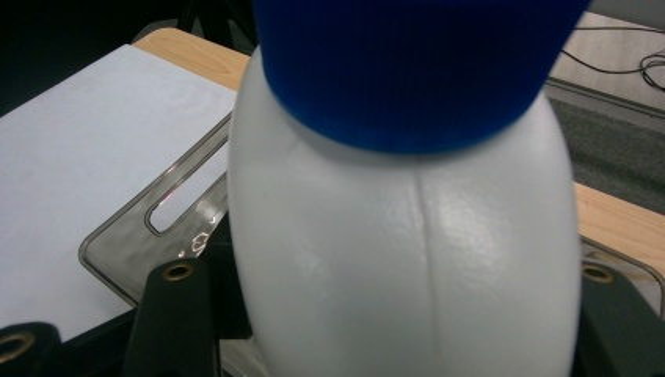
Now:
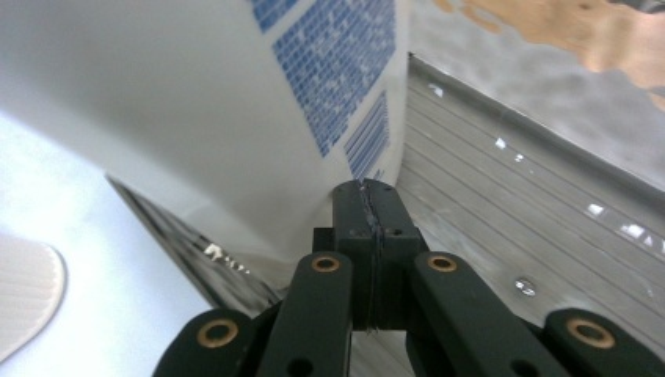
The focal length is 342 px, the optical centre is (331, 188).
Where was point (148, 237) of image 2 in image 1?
[88, 310]
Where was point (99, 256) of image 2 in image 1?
hidden
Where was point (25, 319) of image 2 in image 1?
out of view
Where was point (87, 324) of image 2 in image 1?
out of view
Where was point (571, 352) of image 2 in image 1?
on the gripper
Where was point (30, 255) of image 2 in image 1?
out of view
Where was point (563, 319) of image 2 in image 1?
on the gripper
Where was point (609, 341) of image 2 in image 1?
on the gripper
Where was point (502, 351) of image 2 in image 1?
on the gripper
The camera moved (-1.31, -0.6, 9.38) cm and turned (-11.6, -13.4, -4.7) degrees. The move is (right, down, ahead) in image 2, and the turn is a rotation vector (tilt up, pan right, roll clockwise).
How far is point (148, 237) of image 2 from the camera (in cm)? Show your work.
In image 1: (88, 310)
Lens distortion: small
With the camera's turn undone = (88, 310) rotated by (11.6, 13.4, 4.7) degrees = (195, 212)
Disparity in x = 195 - 148 = 47 px
Pixels from centre = 195 - 331 = -136 px
Depth = (focal length × move right - pixels from centre × move ahead) / disparity = (342 × (-1.31) - (-136) × 9.38) / 47 = (-448.02 - (-1275.68)) / 47 = 827.66 / 47 = 17.6 cm
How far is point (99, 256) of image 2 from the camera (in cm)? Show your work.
In image 1: hidden, so can't triangulate
Estimated depth ≈ 18.1 cm
